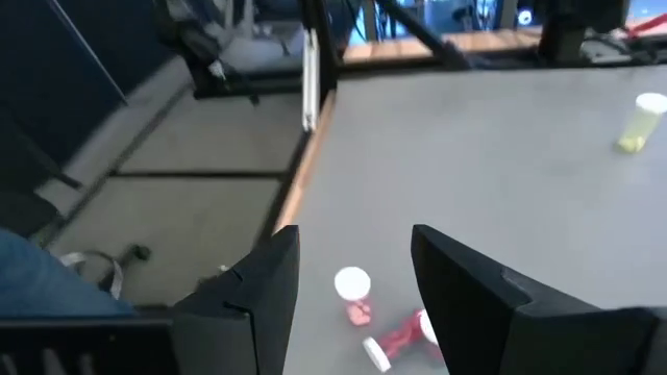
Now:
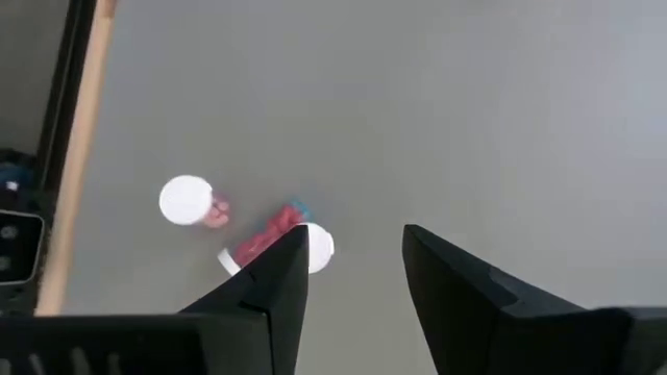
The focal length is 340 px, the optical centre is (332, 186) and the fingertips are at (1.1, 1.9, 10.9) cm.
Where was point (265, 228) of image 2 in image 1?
[400, 326]
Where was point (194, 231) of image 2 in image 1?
[343, 325]
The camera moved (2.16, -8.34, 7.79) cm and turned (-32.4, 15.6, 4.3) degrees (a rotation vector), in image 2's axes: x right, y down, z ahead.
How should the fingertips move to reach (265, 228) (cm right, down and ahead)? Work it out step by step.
In image 1: (400, 326)
Lens distortion: small
Without the rotation = (400, 326) rotated by (32.4, -15.6, -4.3) degrees = (305, 123)
Disparity in y = 123 - 228 = -105 px
Pixels from centre = 123 - 186 = -63 px
Depth = (focal length * move down - pixels from centre * move ahead) / disparity = (340 * (-8.34) - (-63) * 7.79) / (-105) = (-2835.6 - (-490.77)) / (-105) = -2344.83 / (-105) = 22.3 cm
Right of the camera = (x - centre x) * depth / focal length = (265 - 332) * 22.3 / 340 = -4.4 cm
Down from the camera = (y - centre y) * depth / focal length = (228 - 186) * 22.3 / 340 = 2.8 cm
From the fingertips = (right, down, depth) - fingertips = (-4.4, 2.8, 22.3) - (1.1, 1.9, 10.9) = (-5.5, 0.9, 11.4) cm
Between the fingers? no
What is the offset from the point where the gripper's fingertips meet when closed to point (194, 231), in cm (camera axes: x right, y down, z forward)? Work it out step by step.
In image 1: (343, 325)
Lens distortion: small
Without the rotation = (343, 325) rotated by (32.4, -15.6, -4.3) degrees = (251, 127)
Disparity in y = 127 - 231 = -104 px
Pixels from centre = 127 - 186 = -59 px
Depth = (focal length * move down - pixels from centre * move ahead) / disparity = (340 * (-8.34) - (-59) * 7.79) / (-104) = (-2835.6 - (-459.61)) / (-104) = -2375.99 / (-104) = 22.8 cm
Right of the camera = (x - centre x) * depth / focal length = (194 - 332) * 22.8 / 340 = -9.3 cm
Down from the camera = (y - centre y) * depth / focal length = (231 - 186) * 22.8 / 340 = 3.0 cm
From the fingertips = (right, down, depth) - fingertips = (-9.3, 3.0, 22.8) - (1.1, 1.9, 10.9) = (-10.4, 1.1, 11.9) cm
Between the fingers? no
